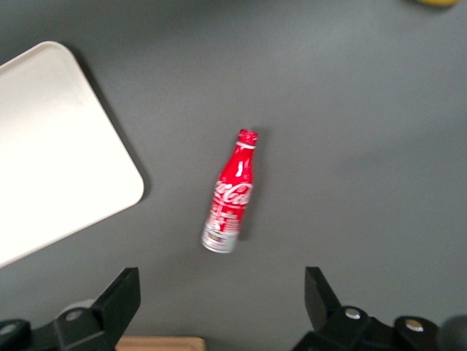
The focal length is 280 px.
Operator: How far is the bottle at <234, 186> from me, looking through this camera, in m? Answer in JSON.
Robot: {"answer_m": 0.398}
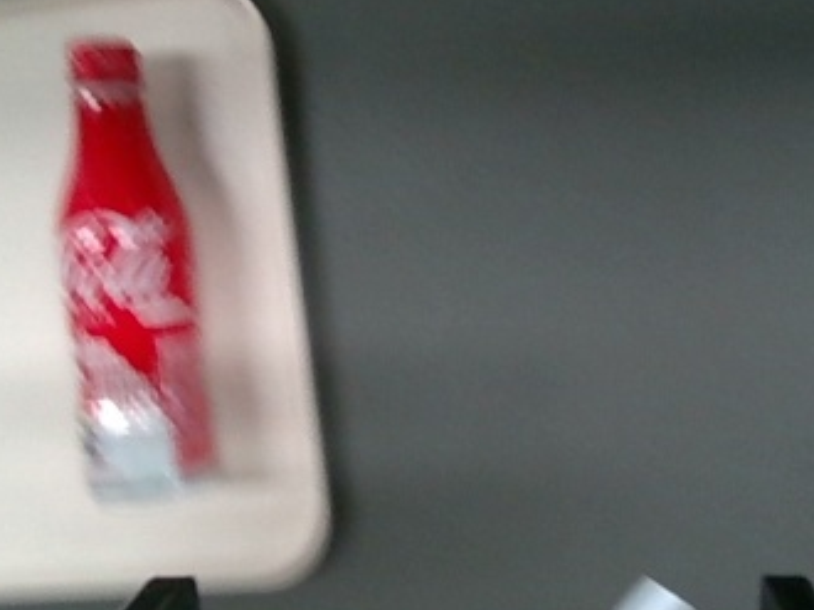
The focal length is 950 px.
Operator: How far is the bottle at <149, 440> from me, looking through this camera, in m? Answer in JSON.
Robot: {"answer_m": 0.372}
